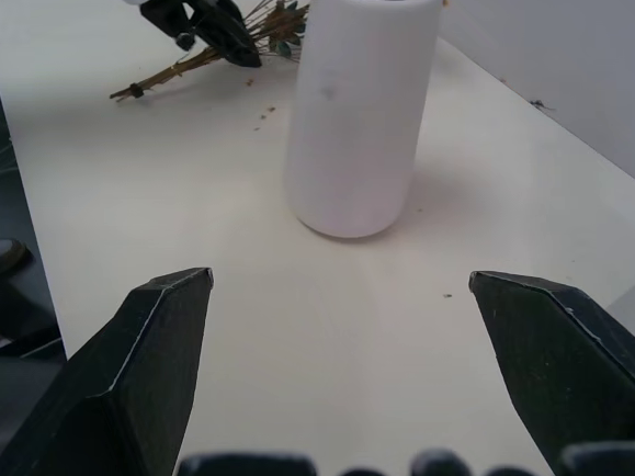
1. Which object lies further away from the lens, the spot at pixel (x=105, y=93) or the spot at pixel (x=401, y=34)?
The spot at pixel (x=105, y=93)
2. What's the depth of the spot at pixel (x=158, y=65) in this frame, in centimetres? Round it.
40 cm
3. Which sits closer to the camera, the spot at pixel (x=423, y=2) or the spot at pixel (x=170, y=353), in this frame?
The spot at pixel (x=170, y=353)
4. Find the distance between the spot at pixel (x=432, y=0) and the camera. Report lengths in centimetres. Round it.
19 cm
